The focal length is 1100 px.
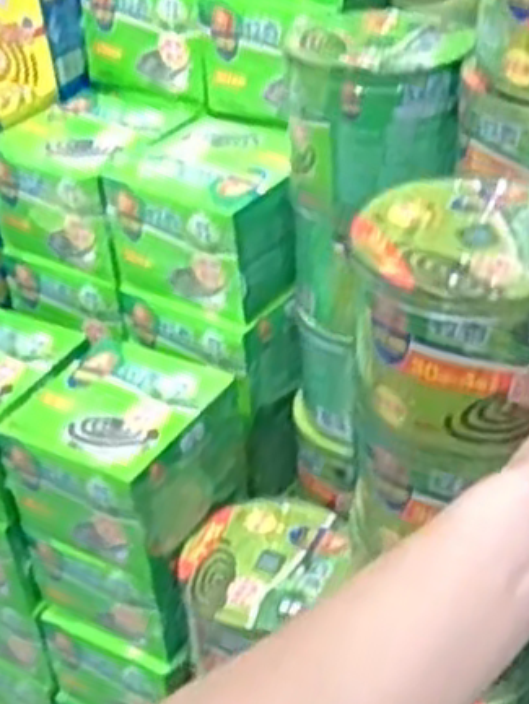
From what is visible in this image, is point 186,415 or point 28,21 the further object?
point 28,21

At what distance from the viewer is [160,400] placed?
0.850 metres

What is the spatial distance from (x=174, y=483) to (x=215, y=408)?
0.214ft

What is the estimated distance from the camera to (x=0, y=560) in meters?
0.938

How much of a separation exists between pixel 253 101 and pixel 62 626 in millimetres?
482

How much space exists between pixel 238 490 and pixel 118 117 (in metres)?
0.341

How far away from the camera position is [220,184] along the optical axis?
2.790 feet

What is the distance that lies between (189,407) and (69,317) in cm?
23.3

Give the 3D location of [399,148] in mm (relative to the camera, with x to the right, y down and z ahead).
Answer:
(93, -140, 752)

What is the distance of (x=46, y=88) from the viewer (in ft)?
3.360

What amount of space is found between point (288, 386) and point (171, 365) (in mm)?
119

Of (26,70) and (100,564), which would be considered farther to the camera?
(26,70)

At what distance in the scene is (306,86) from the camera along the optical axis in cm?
75.8

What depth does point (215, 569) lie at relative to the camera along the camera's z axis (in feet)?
2.732

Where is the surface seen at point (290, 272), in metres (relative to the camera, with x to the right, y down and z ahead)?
(0.021, -0.065, 0.889)

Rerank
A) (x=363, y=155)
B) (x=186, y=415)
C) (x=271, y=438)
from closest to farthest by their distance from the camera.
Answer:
(x=363, y=155)
(x=186, y=415)
(x=271, y=438)

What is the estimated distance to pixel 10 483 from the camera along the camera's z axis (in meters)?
0.877

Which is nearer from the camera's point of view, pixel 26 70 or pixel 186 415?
pixel 186 415

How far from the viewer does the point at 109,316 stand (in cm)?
97.8

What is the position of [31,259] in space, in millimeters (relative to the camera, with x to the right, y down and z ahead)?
(-209, -84, 1002)

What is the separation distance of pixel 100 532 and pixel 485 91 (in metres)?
0.432

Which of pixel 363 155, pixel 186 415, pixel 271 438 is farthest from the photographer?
pixel 271 438

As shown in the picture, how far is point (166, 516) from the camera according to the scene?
33.09 inches
